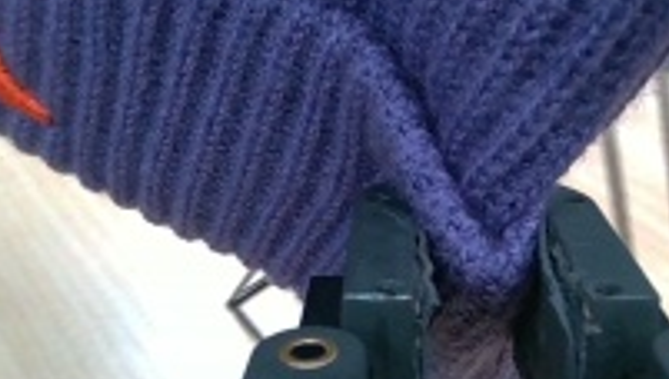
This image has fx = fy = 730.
Straight-line distance, point (257,101) to point (441,161), in inches? Answer in JSON.
Answer:
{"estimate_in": 1.2}
Straight-line distance, point (61,304) to point (91,257), in inches? Answer in JSON.
Answer:
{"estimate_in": 1.1}
Straight-line distance, point (304,41) to point (314,267), in inches? Answer in JSON.
Answer:
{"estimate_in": 2.1}
Camera distance of point (61,304), in inches? Answer in JSON.
Answer:
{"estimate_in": 14.6}
Report the depth value at point (314,267). Measure in inches. Answer in JSON.
Answer:
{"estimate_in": 5.4}
What's the distance from my viewpoint to point (257,101), in inches? Answer in JSON.
Answer:
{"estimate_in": 4.1}
Estimate the distance from the camera to point (337,370). Measure in inches. Answer in JSON.
Answer:
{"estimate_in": 2.5}
Tell me if point (91,257) is beyond 36 inches from the camera. Answer in JSON.
Answer:
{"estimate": false}
